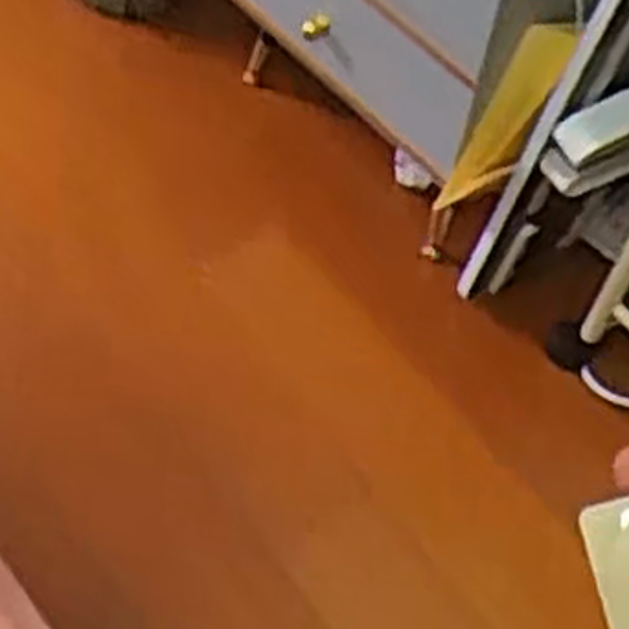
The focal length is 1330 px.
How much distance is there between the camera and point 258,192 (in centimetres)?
149.6

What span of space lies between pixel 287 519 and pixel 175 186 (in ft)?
1.485

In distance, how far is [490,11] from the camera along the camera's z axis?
44.19 inches

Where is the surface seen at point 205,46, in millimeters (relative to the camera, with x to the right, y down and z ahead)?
(-132, -323, 1592)

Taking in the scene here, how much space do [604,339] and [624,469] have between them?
764 millimetres

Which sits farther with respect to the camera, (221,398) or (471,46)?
(221,398)

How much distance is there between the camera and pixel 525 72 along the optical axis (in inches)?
47.05

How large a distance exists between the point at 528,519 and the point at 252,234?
42.7 centimetres

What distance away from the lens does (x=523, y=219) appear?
4.378 ft

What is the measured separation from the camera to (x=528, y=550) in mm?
1273

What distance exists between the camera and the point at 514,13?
113.8 cm

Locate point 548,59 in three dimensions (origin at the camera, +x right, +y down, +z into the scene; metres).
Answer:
(0.211, -0.230, 1.190)

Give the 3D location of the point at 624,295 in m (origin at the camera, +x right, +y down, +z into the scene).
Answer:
(0.303, -0.019, 1.306)

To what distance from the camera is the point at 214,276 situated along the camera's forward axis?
4.672ft

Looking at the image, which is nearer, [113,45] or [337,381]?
[337,381]

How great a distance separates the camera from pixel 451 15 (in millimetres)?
1153

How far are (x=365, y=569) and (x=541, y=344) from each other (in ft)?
1.060

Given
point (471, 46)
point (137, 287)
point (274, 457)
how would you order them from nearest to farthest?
1. point (471, 46)
2. point (274, 457)
3. point (137, 287)

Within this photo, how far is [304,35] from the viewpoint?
1.307 meters

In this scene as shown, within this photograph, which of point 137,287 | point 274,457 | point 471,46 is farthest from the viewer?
point 137,287

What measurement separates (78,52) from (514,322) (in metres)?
0.623

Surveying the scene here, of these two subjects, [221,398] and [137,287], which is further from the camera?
[137,287]

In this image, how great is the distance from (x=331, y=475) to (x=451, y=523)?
12.1 cm
